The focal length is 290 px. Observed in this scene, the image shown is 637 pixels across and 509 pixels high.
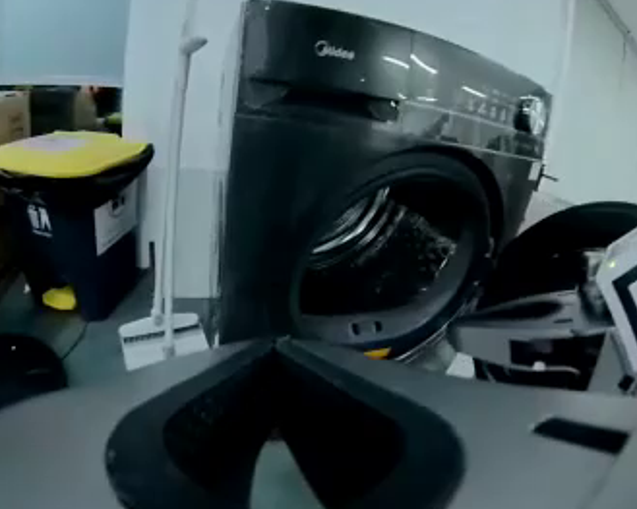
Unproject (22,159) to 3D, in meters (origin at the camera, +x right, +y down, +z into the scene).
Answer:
(-0.735, -0.205, 0.479)

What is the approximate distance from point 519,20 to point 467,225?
4.940 feet

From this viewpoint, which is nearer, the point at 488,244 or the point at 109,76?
the point at 488,244

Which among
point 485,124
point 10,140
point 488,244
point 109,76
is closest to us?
point 485,124

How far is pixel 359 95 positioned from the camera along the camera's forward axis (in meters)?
0.312

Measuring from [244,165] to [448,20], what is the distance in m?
1.319

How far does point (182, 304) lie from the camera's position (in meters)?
0.984

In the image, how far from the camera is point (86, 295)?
2.441ft

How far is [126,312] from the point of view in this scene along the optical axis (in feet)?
2.888

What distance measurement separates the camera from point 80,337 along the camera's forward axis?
2.393 ft

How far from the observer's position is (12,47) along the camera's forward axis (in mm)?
648

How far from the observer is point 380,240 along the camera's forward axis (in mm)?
973

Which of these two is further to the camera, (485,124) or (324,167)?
(485,124)

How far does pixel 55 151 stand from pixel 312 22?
0.714 m

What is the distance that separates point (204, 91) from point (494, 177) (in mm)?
885

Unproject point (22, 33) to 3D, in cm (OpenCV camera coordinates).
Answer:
(-128.6, -92.0, 63.9)

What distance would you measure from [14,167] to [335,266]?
982 millimetres

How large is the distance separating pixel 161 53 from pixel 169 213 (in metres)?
0.620

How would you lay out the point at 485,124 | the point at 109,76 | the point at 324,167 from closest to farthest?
1. the point at 324,167
2. the point at 485,124
3. the point at 109,76

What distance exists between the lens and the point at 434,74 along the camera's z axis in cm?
32.5

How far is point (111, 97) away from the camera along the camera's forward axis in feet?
4.146

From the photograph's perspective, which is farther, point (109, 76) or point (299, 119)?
point (109, 76)

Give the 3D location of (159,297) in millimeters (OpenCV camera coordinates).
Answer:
(-414, 127, 714)
